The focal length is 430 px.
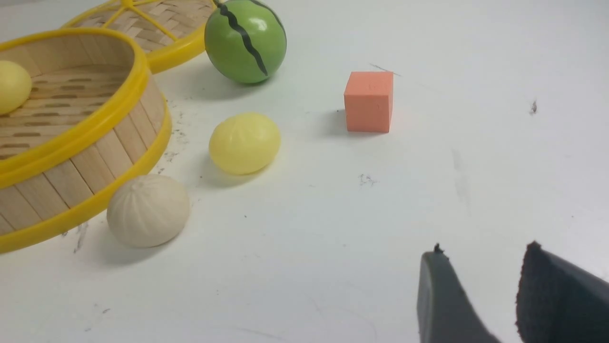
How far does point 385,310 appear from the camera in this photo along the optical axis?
0.23 m

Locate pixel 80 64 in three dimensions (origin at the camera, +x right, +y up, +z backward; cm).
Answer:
(-23.1, 11.3, -42.9)

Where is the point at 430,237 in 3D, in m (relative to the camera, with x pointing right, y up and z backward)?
(0.070, -0.035, -0.259)

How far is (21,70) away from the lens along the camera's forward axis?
395 mm

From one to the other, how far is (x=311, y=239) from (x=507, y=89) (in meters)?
0.21

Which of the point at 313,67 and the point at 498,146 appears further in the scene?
the point at 313,67

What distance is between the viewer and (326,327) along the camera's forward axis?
0.749ft

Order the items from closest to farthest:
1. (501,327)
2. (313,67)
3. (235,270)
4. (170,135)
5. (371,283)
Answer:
(501,327) < (371,283) < (235,270) < (170,135) < (313,67)

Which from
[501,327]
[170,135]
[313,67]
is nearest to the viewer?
[501,327]

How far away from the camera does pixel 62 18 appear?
659mm

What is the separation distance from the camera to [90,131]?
29.2 cm

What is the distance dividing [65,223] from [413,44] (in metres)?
0.34

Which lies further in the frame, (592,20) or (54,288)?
(592,20)

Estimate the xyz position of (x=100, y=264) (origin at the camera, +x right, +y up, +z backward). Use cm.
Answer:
(-14.1, -5.6, -28.7)

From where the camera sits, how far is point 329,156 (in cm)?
32.8

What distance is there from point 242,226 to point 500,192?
0.554ft

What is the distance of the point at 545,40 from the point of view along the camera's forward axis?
395 millimetres

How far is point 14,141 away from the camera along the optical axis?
13.97 inches

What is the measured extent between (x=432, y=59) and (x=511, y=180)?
16.6 cm

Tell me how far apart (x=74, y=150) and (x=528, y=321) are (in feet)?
0.93

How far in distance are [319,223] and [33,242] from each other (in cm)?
20.4

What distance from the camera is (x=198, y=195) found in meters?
0.32

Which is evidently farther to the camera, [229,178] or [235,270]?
[229,178]
